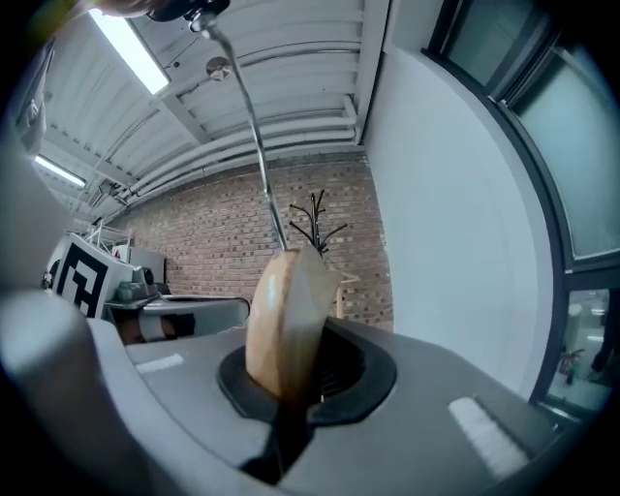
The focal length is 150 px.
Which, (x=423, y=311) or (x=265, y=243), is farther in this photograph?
(x=265, y=243)

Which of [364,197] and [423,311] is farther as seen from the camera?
[364,197]

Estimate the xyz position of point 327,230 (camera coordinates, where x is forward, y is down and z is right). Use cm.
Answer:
(133.3, -14.5, 12.8)

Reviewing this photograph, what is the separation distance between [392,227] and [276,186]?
1.192 meters

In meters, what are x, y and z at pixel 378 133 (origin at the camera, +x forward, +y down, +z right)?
(1.073, -1.022, 0.583)

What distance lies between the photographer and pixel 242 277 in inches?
51.45

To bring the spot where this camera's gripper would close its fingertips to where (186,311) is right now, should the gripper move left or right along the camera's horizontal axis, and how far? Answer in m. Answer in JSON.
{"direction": "left", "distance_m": 0.101}

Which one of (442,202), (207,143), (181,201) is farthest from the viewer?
(181,201)

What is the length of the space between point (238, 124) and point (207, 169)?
2.080 ft

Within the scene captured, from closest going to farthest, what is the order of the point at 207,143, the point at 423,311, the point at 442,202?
the point at 442,202 < the point at 423,311 < the point at 207,143

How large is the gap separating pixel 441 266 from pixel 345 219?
2.915 feet

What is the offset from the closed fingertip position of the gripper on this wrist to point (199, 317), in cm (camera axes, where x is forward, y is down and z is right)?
(-0.6, 0.9, -9.3)

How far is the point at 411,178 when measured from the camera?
0.782m

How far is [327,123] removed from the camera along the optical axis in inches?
41.68

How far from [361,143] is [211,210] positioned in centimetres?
191.5

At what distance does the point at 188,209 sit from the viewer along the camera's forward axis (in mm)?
1499

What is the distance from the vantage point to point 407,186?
843 millimetres

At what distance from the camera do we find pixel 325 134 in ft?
3.911

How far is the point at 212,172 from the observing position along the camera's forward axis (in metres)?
1.559

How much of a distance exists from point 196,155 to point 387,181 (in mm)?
1925

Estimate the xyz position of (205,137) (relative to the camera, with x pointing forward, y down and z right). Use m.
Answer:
(1.269, -1.299, -1.288)

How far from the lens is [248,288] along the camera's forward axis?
50.61 inches

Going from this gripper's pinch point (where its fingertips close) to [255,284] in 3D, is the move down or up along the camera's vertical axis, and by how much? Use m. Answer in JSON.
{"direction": "down", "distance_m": 0.306}

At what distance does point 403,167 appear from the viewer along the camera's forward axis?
842 mm

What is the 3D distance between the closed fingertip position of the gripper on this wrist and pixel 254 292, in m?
1.347

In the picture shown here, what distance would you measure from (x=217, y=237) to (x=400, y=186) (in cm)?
175.1
